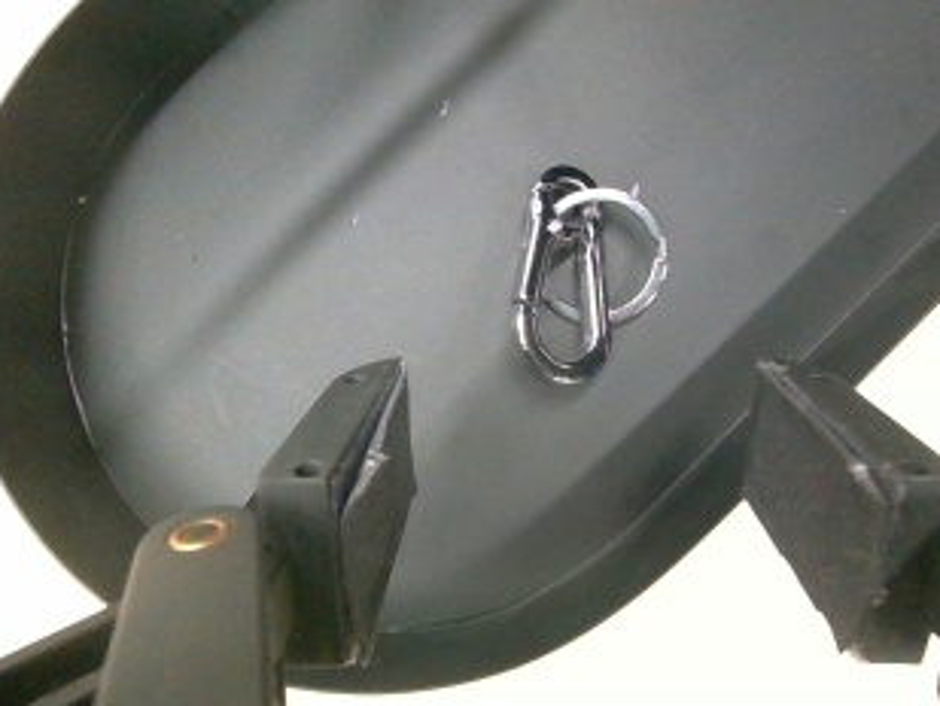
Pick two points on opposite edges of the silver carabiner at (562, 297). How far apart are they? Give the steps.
Real size ≈ 4.9 cm
Edge pixels: (562, 168), (562, 381)
Apparent size = 381 − 168 = 213 px
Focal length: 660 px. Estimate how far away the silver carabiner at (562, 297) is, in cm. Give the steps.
Distance from the camera = focal length × real size / apparent size = 660 × 4.9 / 213 = 15.2 cm
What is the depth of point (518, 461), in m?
0.151
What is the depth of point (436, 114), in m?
0.152
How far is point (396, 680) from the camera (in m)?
0.113
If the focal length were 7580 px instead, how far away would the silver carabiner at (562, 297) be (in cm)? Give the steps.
Distance from the camera = focal length × real size / apparent size = 7580 × 4.9 / 213 = 174.4 cm
